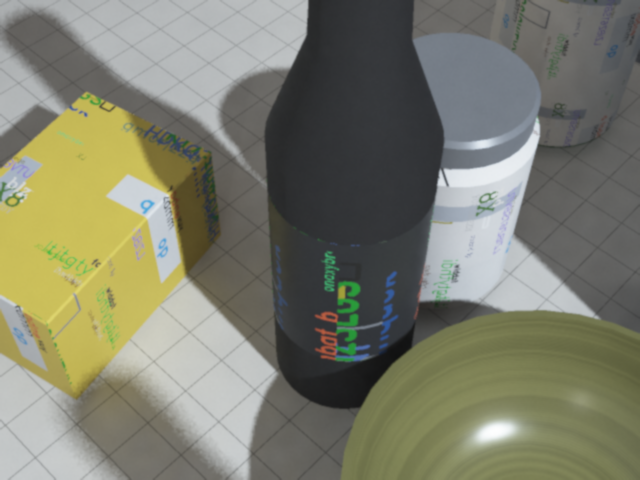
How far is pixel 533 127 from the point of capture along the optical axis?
372 mm

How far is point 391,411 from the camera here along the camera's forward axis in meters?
0.367

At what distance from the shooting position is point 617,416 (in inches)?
15.18

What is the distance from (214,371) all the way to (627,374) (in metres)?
0.173

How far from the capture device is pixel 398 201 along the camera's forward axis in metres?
0.306

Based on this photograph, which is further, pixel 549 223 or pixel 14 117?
pixel 14 117

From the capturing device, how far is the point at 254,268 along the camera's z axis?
0.455m

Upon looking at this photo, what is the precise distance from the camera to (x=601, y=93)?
0.472 meters

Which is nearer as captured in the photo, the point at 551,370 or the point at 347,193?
the point at 347,193

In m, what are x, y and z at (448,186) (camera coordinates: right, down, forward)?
(0.049, -0.021, 0.368)

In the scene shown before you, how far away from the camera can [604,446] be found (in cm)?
38.7

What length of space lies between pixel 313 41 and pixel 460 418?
0.181m

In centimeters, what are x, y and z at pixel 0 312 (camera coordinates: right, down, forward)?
(-12.8, 2.9, 38.3)

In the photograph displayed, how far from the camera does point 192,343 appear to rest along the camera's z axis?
1.407ft

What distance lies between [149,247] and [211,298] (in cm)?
4.9

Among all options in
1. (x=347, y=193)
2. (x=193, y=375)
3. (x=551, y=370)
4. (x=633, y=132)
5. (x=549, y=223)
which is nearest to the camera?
(x=347, y=193)

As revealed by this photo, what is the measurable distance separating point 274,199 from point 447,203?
0.270ft

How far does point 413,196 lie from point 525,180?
0.099 m

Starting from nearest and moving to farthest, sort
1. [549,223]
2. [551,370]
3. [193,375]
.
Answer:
[551,370] < [193,375] < [549,223]

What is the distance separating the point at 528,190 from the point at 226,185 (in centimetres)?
15.4

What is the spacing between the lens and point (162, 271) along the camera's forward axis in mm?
428

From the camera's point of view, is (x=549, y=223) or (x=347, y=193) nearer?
(x=347, y=193)

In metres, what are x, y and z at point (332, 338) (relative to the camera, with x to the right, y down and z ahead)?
(0.005, 0.038, 0.366)
